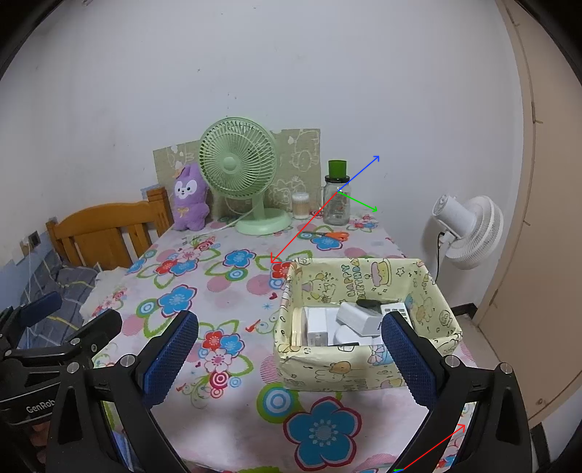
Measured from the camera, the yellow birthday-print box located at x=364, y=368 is 177 mm away.
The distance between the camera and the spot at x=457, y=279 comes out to 954 mm.
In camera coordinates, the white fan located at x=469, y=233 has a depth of 580 mm.
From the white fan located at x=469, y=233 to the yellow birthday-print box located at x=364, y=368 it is 697 mm.
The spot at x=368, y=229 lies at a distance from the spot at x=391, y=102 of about 455 mm.
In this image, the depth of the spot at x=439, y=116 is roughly 577 mm.
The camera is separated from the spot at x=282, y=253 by 525 mm.
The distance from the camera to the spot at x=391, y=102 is 578 mm.
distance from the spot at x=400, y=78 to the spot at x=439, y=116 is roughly 206 mm
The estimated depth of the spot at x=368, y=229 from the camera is 607 mm.
